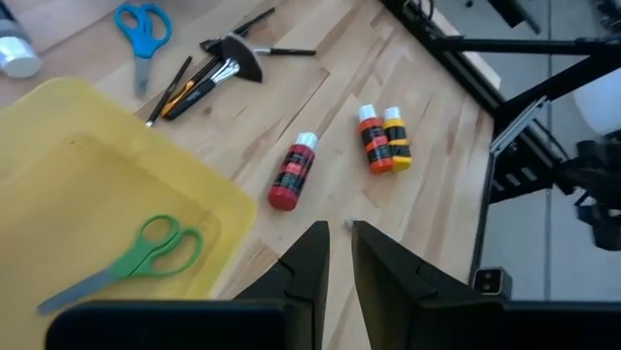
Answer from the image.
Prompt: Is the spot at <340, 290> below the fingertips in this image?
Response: Yes

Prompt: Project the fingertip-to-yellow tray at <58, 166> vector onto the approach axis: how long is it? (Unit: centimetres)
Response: Roughly 15.8 cm

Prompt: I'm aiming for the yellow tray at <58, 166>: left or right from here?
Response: Left

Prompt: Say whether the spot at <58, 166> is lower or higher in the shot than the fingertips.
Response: Higher

